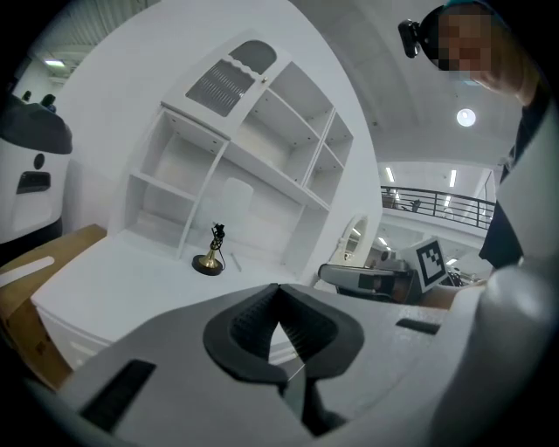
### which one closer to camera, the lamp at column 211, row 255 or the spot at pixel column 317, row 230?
lamp at column 211, row 255

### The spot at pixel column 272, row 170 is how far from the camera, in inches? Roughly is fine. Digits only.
23

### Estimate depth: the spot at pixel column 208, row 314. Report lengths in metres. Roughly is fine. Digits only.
0.06

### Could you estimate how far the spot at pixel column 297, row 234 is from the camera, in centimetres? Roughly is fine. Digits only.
99

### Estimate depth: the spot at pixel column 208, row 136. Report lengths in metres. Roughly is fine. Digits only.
0.41

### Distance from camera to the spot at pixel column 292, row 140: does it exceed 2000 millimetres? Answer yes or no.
No.

